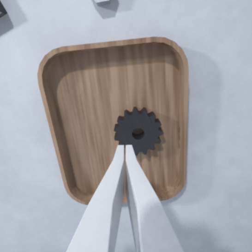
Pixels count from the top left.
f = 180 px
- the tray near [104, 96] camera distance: 7.2 inches.
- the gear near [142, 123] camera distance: 6.9 inches.
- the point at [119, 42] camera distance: 5.9 inches.
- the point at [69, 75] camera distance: 6.9 inches.
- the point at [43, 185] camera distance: 8.8 inches.
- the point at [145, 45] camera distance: 6.5 inches.
